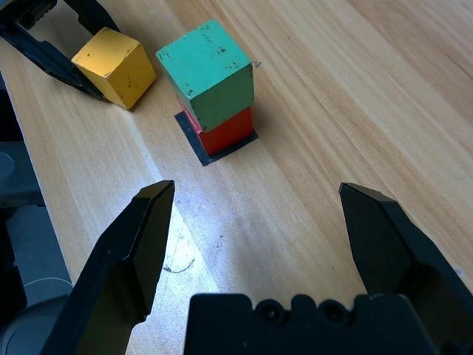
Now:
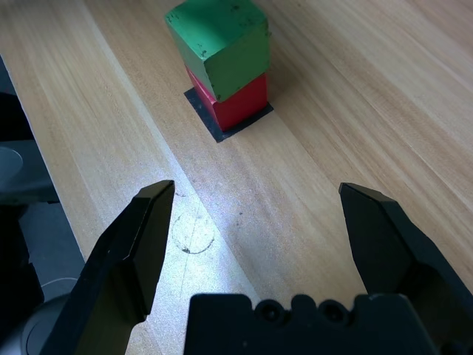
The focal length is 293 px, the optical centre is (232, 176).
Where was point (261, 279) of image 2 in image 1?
hidden
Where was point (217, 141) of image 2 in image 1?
[203, 165]
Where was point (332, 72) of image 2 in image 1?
[316, 105]
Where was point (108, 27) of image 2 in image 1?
hidden
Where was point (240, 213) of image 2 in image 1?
[221, 236]
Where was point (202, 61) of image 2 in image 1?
[188, 99]
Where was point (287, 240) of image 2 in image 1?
[263, 264]
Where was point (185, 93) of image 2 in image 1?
[175, 116]
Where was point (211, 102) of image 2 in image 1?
[198, 131]
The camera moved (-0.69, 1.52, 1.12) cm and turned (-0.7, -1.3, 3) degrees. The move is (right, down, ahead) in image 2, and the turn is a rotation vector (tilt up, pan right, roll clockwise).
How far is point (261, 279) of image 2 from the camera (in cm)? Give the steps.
In image 1: hidden, so can't triangulate
Estimated depth: about 18.2 cm
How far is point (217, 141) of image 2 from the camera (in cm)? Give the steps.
In image 1: (203, 165)
Lens distortion: small
With the camera's turn undone = (203, 165) rotated by (0.7, 1.3, -3) degrees = (209, 163)
Disparity in y = 163 - 141 = 22 px
Pixels from centre = 163 - 176 = -13 px
Depth = (focal length * move down - pixels from centre * move ahead) / disparity = (293 * 1.52 - (-13) * 1.12) / 22 = (445.36 - (-14.56)) / 22 = 459.92 / 22 = 20.9 cm
